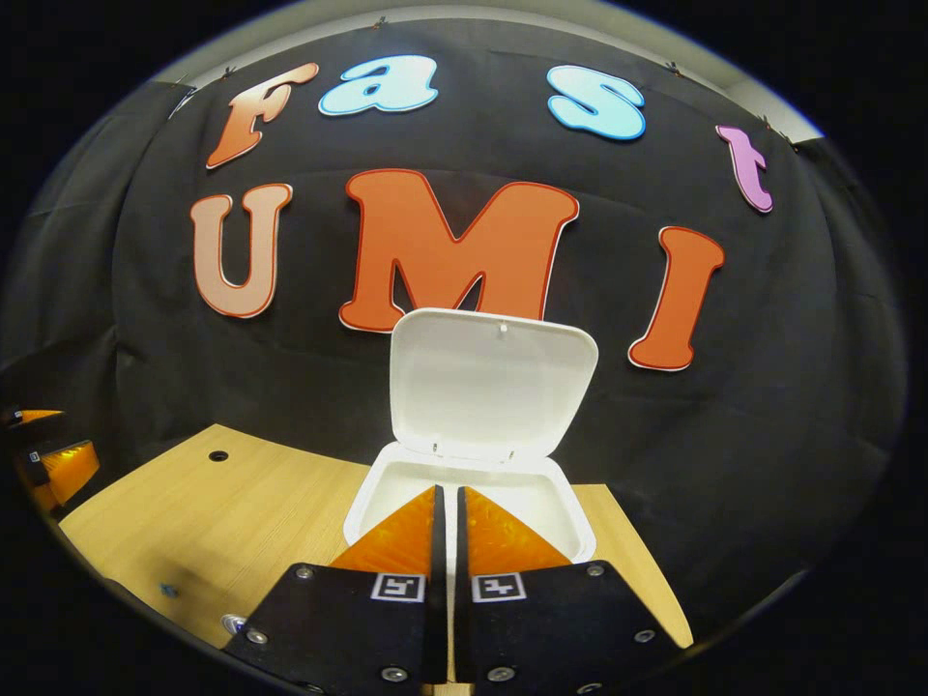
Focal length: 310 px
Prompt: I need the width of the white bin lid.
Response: 18.9 centimeters

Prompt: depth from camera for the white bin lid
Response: 28.1 centimeters

